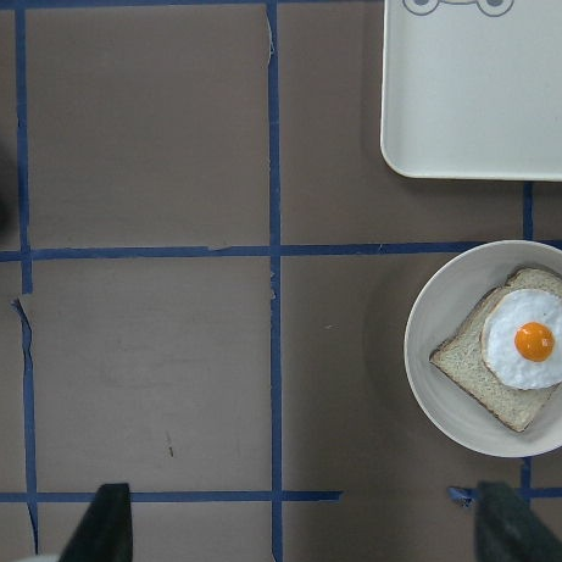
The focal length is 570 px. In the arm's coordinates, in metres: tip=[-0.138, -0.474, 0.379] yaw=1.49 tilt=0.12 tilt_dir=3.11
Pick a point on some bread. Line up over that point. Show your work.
Bread: at (515, 407)
Spot straight below the gripper: (274, 358)
Gap right in the picture ≈ 0.220 m
Gap up in the picture ≈ -0.047 m
Picture right, in the arm's axes = (cos(yaw), sin(yaw)) = (cos(1.49), sin(1.49)) = (0.081, 0.997)
Picture up, in the arm's axes = (-sin(yaw), cos(yaw)) = (-0.997, 0.081)
Move = gap right × picture right + gap up × picture up = 0.220 × (0.081, 0.997) + (-0.047) × (-0.997, 0.081) = (0.065, 0.216) m
New position = tip + move = (-0.138, -0.474) + (0.065, 0.216) = (-0.073, -0.258) m
Length of the move = √(0.065² + 0.216²) = 0.226 m
Lined up before moving (within 0.02 m)? 0.226 ≥ 0.02, so no
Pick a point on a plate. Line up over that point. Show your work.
Plate: at (483, 268)
Spot straight below the gripper: (274, 358)
Gap right in the picture ≈ 0.196 m
Gap up in the picture ≈ 0.081 m
Picture right, in the arm's axes = (cos(yaw), sin(yaw)) = (cos(1.49), sin(1.49)) = (0.081, 0.997)
Picture up, in the arm's axes = (-sin(yaw), cos(yaw)) = (-0.997, 0.081)
Move = gap right × picture right + gap up × picture up = 0.196 × (0.081, 0.997) + 0.081 × (-0.997, 0.081) = (-0.065, 0.202) m
New position = tip + move = (-0.138, -0.474) + (-0.065, 0.202) = (-0.203, -0.272) m
Length of the move = √((-0.065)² + 0.202²) = 0.212 m
Lined up before moving (within 0.02 m)? 0.212 ≥ 0.02, so no
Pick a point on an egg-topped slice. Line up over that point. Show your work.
Egg-topped slice: at (532, 335)
Spot straight below the gripper: (274, 358)
Gap right in the picture ≈ 0.231 m
Gap up in the picture ≈ 0.019 m
Picture right, in the arm's axes = (cos(yaw), sin(yaw)) = (cos(1.49), sin(1.49)) = (0.081, 0.997)
Picture up, in the arm's axes = (-sin(yaw), cos(yaw)) = (-0.997, 0.081)
Move = gap right × picture right + gap up × picture up = 0.231 × (0.081, 0.997) + 0.019 × (-0.997, 0.081) = (0.000, 0.232) m
New position = tip + move = (-0.138, -0.474) + (0.000, 0.232) = (-0.138, -0.242) m
Length of the move = √(0.000² + 0.232²) = 0.232 m
Lined up before moving (within 0.02 m)? 0.232 ≥ 0.02, so no
